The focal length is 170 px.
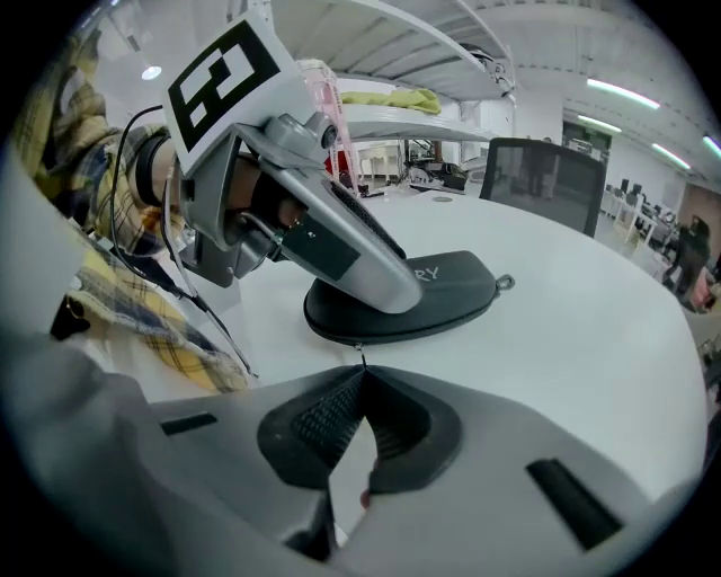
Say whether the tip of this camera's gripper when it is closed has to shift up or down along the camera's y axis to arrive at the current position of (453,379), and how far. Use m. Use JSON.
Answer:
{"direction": "down", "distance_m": 0.022}

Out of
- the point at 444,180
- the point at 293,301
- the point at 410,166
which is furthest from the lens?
the point at 410,166

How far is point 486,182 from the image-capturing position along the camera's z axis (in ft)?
1.810

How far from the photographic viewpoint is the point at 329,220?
8.1cm

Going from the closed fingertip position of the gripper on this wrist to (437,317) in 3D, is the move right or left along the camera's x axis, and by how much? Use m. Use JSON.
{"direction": "right", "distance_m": 0.058}

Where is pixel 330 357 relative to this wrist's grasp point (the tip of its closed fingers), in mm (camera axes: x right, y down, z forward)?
(-24, 13, 34)

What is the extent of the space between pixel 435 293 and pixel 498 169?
2.546 ft

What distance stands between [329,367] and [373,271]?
95 mm

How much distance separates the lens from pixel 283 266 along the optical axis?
25.7cm

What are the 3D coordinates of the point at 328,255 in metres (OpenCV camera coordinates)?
(-0.020, -0.015, 0.090)

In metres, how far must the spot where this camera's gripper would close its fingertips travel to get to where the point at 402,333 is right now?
0.039

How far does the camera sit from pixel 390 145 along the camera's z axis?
3388 mm

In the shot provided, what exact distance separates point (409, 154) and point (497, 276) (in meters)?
4.469

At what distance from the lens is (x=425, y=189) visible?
2.991 ft

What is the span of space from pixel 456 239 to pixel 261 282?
1.039ft

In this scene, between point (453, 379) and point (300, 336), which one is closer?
point (453, 379)

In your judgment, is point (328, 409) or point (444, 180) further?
point (444, 180)

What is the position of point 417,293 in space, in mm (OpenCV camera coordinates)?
(33, 7, 104)

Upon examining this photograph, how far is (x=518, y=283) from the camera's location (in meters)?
0.168

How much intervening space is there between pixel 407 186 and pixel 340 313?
122.9 cm

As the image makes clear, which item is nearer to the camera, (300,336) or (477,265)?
(477,265)

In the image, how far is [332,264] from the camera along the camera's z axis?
9.2cm

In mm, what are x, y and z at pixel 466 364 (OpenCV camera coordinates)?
(83, 67, 119)

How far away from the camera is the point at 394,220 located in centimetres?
34.2

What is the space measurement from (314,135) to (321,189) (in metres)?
0.053

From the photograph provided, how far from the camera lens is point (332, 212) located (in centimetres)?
8.2

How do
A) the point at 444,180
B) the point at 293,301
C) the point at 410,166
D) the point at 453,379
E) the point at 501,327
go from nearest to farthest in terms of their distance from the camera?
the point at 453,379
the point at 501,327
the point at 293,301
the point at 444,180
the point at 410,166
